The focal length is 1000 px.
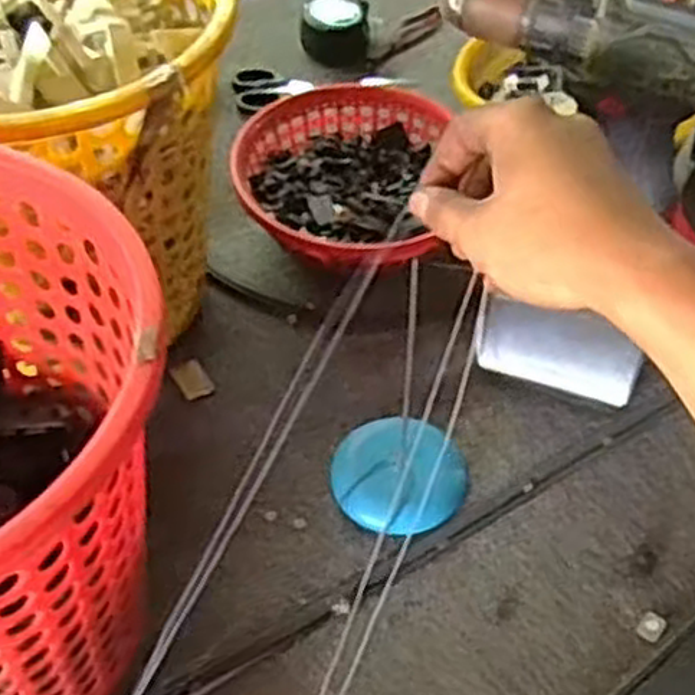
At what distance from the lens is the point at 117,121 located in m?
0.537

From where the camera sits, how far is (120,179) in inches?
22.07

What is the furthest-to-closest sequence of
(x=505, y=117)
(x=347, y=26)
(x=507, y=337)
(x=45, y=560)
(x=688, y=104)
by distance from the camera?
(x=347, y=26), (x=507, y=337), (x=688, y=104), (x=505, y=117), (x=45, y=560)

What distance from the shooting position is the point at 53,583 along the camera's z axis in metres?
0.407

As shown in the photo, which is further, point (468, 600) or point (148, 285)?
point (468, 600)

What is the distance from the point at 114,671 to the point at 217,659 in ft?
0.220

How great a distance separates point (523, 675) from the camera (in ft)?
1.903

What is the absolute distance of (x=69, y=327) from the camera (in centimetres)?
52.2

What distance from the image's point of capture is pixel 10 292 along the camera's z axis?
528 mm

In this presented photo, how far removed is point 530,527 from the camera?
0.644m

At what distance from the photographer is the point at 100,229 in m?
0.452

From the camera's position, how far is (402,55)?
3.229 feet

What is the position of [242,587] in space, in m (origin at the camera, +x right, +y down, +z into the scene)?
(-0.062, 0.143, 0.603)

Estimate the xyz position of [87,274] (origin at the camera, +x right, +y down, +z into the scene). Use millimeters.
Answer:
(-123, -35, 489)

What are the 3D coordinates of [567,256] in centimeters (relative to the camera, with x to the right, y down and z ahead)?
(9.2, -3.8, 41.2)

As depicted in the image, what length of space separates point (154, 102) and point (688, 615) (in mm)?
435

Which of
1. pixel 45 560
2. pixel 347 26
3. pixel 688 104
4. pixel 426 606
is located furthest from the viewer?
pixel 347 26

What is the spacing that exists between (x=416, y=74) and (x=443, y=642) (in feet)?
1.948

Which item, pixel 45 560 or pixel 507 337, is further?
pixel 507 337

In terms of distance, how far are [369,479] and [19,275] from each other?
0.250 metres

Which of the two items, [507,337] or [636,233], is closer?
[636,233]

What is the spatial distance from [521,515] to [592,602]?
0.237 feet

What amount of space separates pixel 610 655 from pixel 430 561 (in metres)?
0.122
